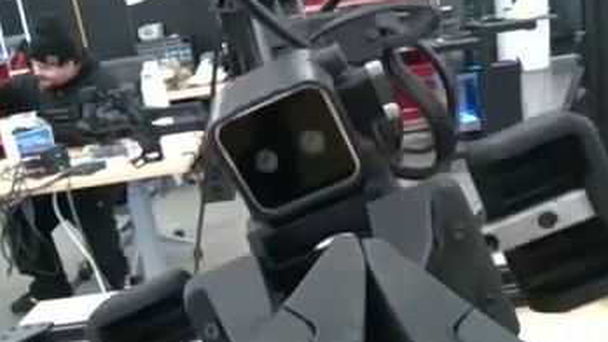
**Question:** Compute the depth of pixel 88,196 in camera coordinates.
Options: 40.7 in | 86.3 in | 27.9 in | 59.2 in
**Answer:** 86.3 in

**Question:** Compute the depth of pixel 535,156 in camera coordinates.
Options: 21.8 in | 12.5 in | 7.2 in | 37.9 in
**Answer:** 7.2 in

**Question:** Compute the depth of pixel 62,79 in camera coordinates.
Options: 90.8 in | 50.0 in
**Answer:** 90.8 in

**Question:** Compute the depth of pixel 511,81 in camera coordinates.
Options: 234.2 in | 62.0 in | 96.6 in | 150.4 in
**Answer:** 150.4 in

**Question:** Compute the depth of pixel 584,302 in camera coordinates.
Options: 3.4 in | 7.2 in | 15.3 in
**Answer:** 7.2 in

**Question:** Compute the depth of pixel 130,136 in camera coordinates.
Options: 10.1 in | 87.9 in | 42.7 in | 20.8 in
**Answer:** 87.9 in

